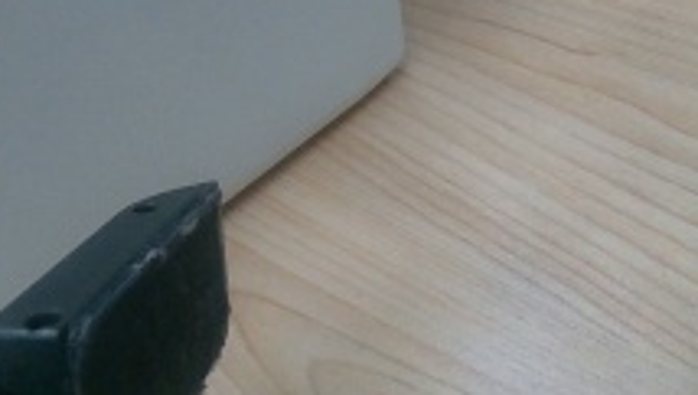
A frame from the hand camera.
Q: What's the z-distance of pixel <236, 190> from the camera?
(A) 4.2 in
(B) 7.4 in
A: (B) 7.4 in
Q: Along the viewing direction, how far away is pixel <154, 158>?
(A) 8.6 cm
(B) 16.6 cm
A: (B) 16.6 cm
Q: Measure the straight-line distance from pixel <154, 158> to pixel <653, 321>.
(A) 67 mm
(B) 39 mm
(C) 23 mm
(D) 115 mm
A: (D) 115 mm
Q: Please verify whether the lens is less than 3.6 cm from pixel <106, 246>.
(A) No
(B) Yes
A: (A) No
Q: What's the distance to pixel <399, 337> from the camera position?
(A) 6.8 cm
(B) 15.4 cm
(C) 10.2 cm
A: (B) 15.4 cm
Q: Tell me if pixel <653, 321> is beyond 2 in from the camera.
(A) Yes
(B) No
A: (A) Yes
